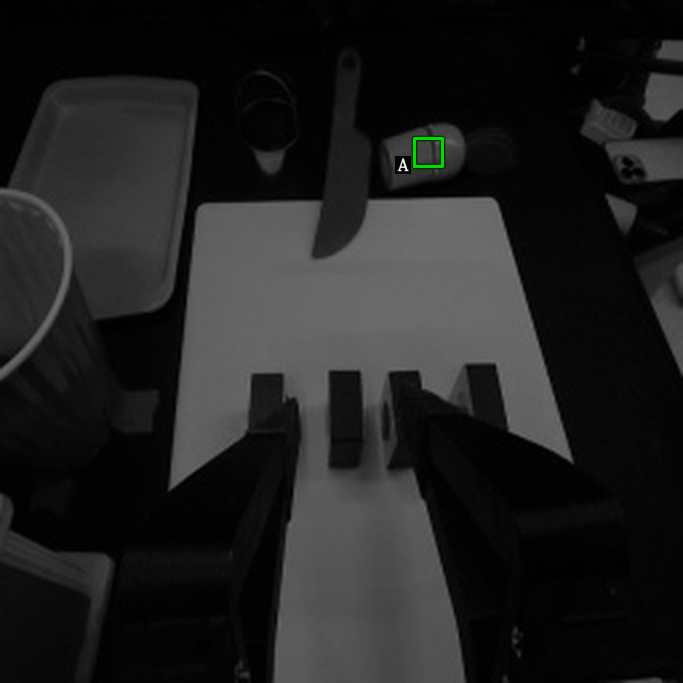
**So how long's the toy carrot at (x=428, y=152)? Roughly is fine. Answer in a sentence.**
Physically, the toy carrot at (x=428, y=152) is about 0.12 m in length.

